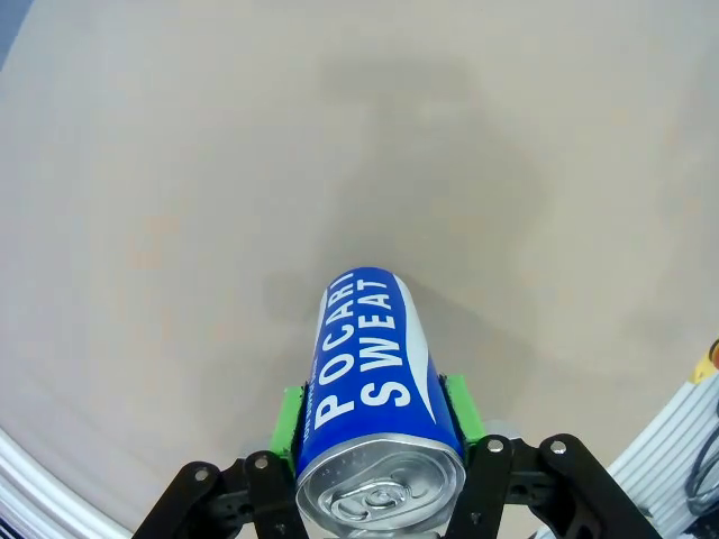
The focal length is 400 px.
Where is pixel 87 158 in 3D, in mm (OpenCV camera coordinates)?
(-183, -86, 211)

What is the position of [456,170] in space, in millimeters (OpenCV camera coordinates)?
(48, -65, 211)

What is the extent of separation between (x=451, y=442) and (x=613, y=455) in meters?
0.260

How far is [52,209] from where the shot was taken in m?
0.221

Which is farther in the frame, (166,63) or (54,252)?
(54,252)

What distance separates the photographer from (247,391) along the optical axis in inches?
10.11

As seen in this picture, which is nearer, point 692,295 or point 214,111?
point 214,111

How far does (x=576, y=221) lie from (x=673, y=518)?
26.68 inches

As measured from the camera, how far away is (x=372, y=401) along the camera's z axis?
4.39 inches

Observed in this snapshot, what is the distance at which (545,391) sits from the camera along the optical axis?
0.252 metres

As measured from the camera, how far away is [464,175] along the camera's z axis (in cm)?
21.2

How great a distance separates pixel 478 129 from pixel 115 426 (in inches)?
13.32

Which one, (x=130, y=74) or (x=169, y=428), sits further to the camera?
(x=169, y=428)

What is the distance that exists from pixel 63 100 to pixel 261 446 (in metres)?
0.282

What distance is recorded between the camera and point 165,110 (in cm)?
20.3

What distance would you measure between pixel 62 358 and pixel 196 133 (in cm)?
21.1

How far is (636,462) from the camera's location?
441mm

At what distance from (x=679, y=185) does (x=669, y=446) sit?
43.3 centimetres

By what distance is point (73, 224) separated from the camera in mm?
224

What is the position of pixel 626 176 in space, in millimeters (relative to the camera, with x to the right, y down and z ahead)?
(158, -69, 207)

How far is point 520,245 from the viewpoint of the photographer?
222 mm
